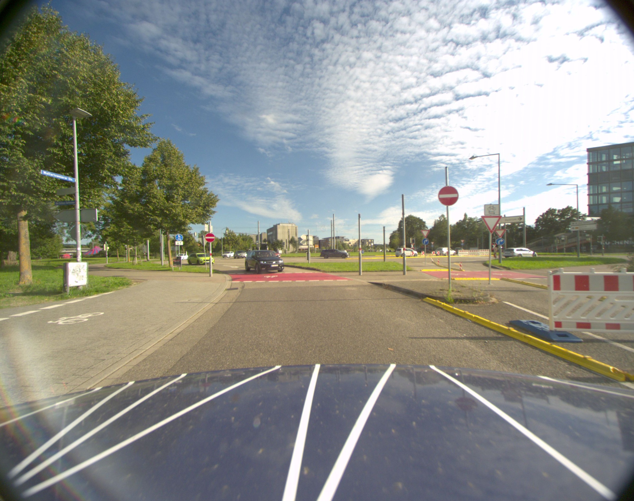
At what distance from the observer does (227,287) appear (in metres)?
10.9

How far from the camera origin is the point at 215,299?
8.06 meters

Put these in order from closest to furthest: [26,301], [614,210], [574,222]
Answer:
1. [26,301]
2. [574,222]
3. [614,210]

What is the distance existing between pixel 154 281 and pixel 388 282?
42.7 feet

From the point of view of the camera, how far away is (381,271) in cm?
1504

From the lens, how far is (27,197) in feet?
30.4

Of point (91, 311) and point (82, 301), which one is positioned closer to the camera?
point (91, 311)

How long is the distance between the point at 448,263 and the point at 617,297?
21238mm

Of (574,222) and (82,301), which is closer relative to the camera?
(82,301)

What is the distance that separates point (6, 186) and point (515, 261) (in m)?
34.0

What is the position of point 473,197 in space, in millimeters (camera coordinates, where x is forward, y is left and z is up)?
(6169, -4315, 1544)

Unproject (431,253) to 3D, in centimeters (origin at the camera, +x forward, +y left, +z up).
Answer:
(3532, -1794, -9)

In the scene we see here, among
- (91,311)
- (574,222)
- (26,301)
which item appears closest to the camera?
(91,311)

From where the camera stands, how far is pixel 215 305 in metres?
7.18

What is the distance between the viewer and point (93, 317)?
597cm

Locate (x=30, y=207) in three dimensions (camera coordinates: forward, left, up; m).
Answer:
(8.87, 11.47, 1.82)

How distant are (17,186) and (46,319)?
6.73 metres

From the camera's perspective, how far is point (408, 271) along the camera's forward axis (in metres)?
14.8

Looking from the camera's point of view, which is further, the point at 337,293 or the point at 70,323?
the point at 337,293

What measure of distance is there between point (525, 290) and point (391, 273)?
6.96 metres

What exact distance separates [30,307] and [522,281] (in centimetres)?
1943

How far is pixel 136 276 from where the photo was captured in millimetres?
15409

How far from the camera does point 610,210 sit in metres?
51.3
